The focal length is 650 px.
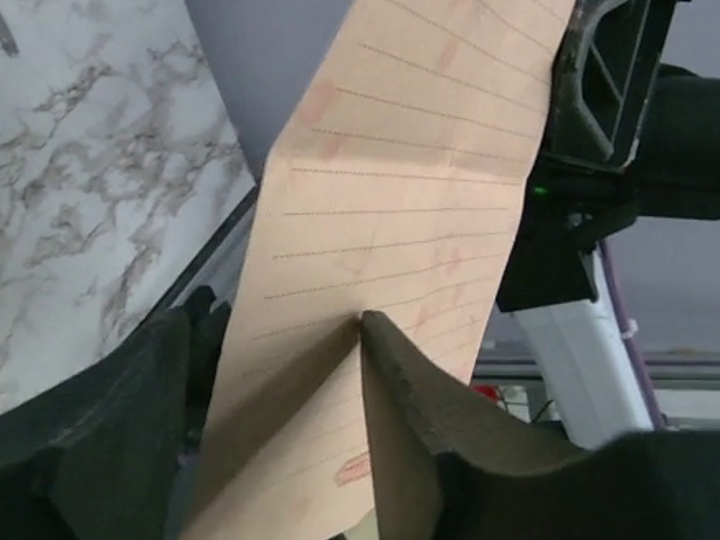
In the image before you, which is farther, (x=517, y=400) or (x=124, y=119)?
(x=517, y=400)

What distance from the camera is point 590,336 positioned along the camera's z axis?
16.29 inches

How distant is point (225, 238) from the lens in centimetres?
71.9

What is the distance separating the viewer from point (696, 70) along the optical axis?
60.6 centimetres

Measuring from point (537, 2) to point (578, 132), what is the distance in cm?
7.4

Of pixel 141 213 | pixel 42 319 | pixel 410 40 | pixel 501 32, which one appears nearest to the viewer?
pixel 410 40

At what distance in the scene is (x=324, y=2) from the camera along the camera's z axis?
2.167ft

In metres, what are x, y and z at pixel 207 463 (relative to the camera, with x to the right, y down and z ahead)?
(-0.030, 0.038, 0.126)

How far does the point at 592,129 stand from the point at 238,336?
0.16 m

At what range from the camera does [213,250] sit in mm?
697

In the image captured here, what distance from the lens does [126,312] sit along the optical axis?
0.57m

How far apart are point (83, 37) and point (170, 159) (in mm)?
146

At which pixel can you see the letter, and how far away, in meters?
[430,167], 0.159 meters

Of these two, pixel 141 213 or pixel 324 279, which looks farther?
pixel 141 213

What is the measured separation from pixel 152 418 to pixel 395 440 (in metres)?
0.04

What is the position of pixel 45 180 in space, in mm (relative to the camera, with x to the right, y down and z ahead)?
(-249, -70, 488)

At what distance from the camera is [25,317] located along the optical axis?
0.47 metres

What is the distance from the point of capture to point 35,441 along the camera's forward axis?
0.07 m
